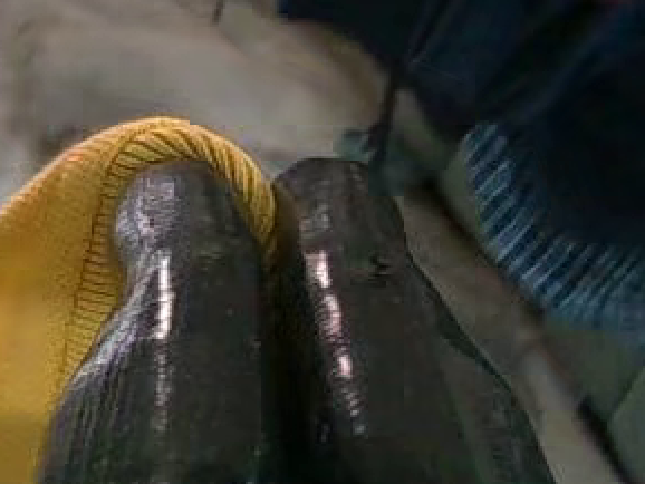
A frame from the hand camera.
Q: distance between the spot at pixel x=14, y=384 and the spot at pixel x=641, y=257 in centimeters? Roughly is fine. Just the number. 69
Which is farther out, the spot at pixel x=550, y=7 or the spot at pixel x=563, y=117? spot at pixel x=563, y=117
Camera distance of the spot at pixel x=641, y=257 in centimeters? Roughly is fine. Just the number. 74
